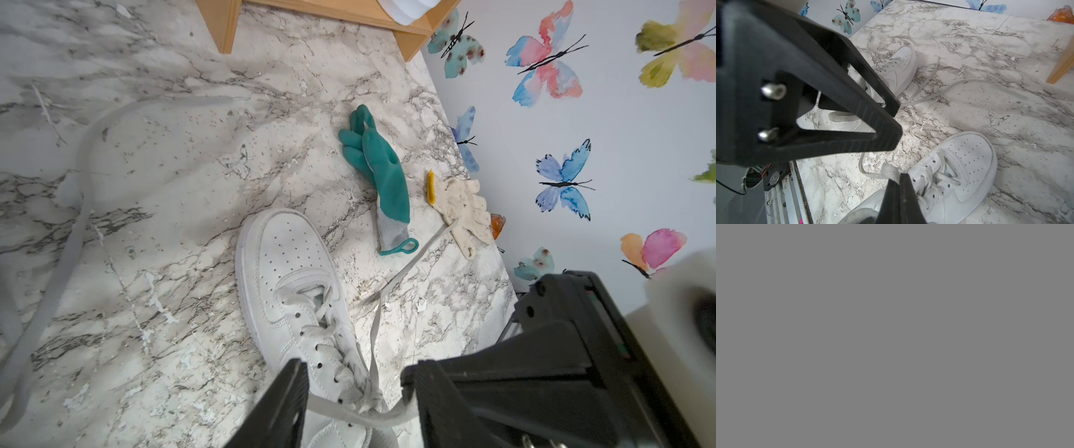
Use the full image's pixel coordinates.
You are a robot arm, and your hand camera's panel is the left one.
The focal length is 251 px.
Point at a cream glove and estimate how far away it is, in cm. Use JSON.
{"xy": [465, 209], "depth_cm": 50.4}
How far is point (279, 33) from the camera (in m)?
0.339
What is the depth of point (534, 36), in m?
0.470
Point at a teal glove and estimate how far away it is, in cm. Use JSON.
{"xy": [381, 174], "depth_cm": 34.4}
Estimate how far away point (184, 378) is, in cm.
20.5
